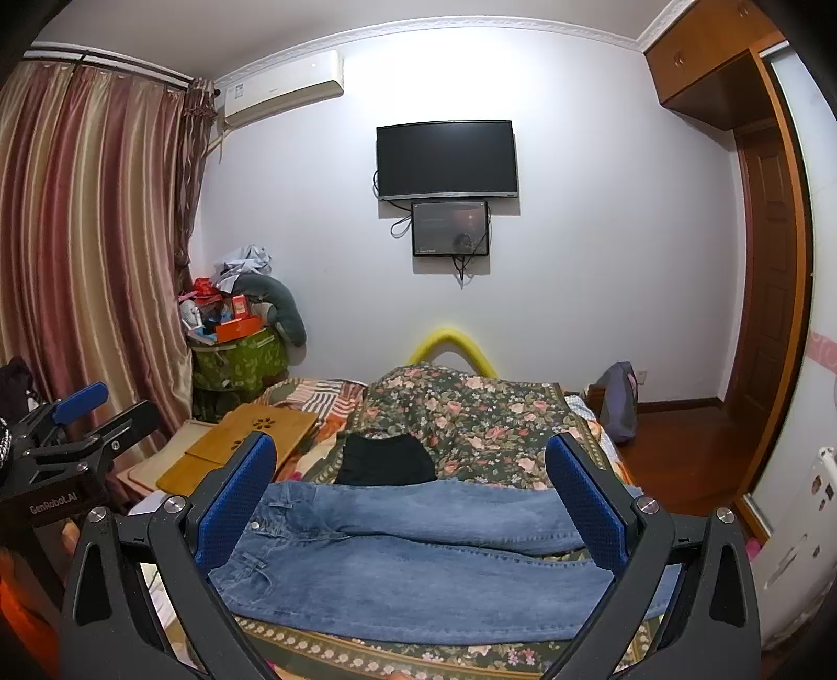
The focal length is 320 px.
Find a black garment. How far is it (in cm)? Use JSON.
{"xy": [396, 461], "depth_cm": 77.4}
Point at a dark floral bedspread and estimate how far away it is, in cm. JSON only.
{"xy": [484, 430], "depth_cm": 86.8}
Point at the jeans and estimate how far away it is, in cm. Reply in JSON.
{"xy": [434, 563], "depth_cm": 40.5}
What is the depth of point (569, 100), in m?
1.268
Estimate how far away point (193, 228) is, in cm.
180.9
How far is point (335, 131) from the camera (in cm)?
156.1
